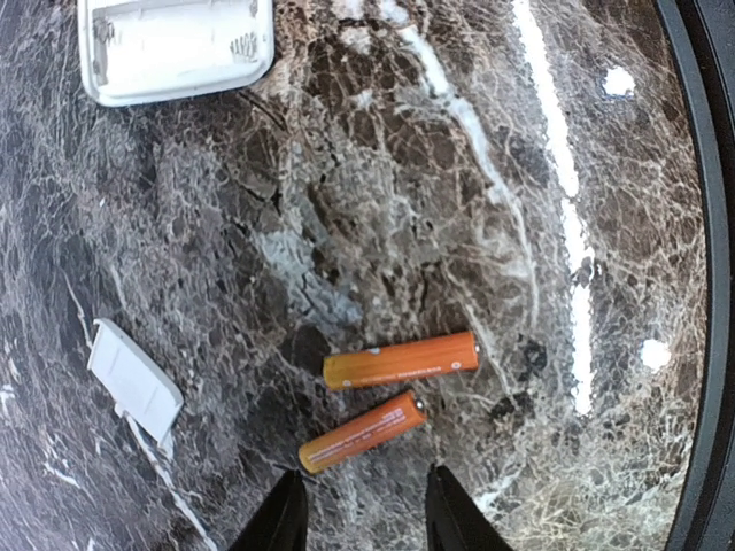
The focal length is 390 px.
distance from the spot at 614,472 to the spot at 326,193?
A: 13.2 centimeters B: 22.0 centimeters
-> A: 13.2 centimeters
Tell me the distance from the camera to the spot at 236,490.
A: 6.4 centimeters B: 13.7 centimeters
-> B: 13.7 centimeters
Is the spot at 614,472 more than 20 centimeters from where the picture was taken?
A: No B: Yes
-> A: No
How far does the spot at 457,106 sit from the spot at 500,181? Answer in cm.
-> 2.4 centimeters
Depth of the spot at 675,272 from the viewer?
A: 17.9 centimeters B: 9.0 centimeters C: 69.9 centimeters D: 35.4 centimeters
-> B: 9.0 centimeters
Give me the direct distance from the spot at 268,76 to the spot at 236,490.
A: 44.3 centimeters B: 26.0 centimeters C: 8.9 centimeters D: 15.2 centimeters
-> D: 15.2 centimeters
